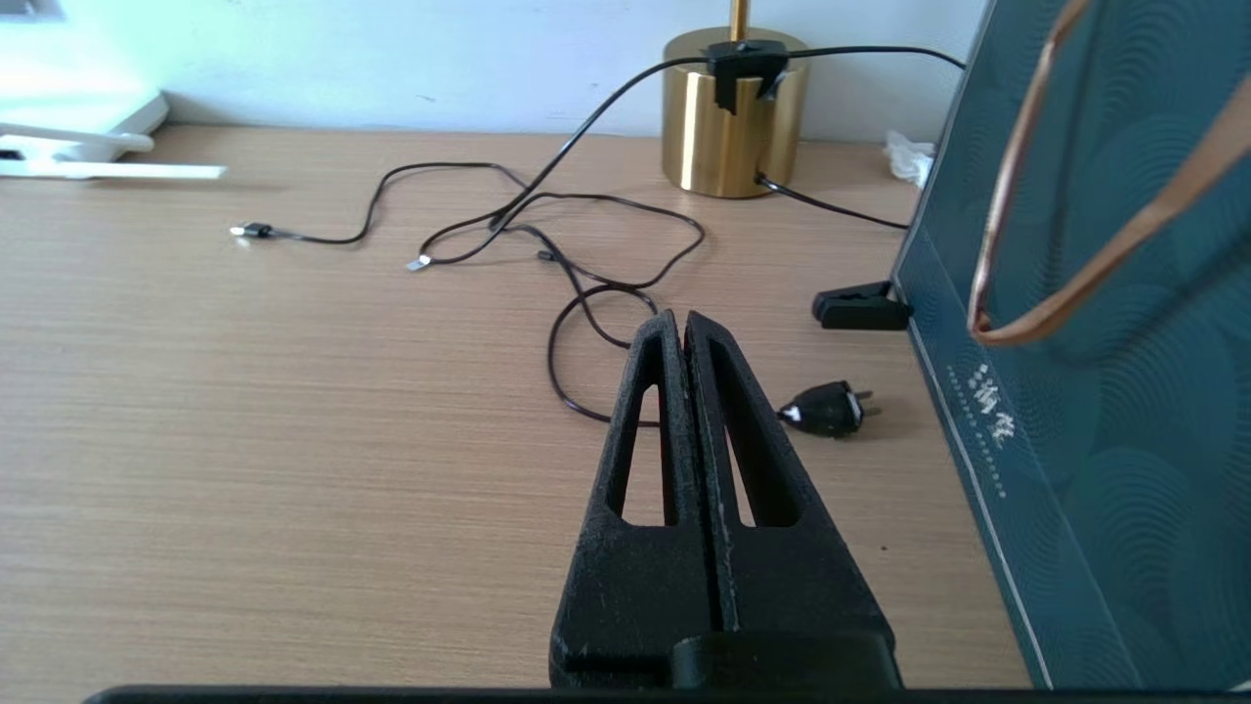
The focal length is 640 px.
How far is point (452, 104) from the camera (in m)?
0.628
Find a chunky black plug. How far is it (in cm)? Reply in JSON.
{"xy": [829, 408], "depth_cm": 35.8}
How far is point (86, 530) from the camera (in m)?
0.326
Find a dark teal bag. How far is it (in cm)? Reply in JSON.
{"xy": [1094, 391], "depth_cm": 24.9}
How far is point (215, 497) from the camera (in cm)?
34.1
